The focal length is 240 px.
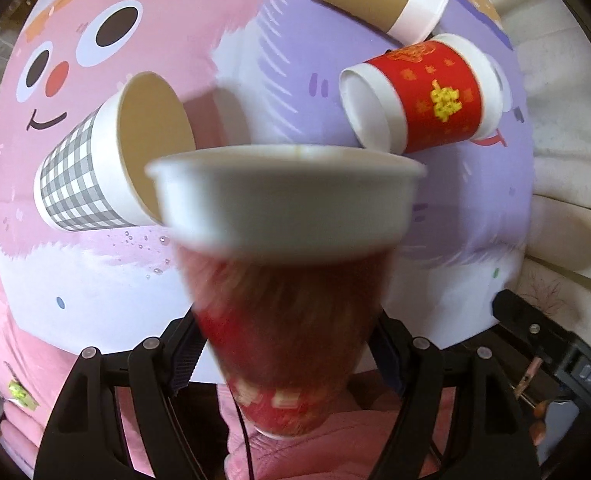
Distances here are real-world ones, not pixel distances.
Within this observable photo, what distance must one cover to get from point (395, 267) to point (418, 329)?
81 millimetres

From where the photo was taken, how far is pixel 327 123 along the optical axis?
15.0cm

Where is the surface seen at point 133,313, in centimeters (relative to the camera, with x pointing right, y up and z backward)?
(-13.1, -6.0, -15.4)

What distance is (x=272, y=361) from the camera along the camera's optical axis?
0.071 meters

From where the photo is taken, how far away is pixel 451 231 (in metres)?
0.186

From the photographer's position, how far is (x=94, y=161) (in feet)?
0.242

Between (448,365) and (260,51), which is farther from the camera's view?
(260,51)

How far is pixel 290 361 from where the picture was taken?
2.80 inches

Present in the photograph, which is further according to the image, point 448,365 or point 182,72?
point 182,72

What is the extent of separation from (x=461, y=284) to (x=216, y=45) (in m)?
0.308

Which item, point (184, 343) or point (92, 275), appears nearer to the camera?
point (184, 343)

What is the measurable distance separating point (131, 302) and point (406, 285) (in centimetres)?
23.0

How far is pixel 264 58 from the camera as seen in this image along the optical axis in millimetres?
131

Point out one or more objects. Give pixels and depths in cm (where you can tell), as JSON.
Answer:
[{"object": "brown cup", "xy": [379, 5]}, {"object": "dark red coffee cup", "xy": [290, 294]}, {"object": "grey checked cup", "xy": [101, 167]}, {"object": "bright red cup", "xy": [426, 98]}, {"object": "round table", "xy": [101, 279], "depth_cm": 14.3}]

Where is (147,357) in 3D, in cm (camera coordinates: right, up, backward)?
(-5.2, -4.1, -6.4)

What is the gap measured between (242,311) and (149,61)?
185mm

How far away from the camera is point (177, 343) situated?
7.7 cm

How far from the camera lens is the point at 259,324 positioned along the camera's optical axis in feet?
0.214
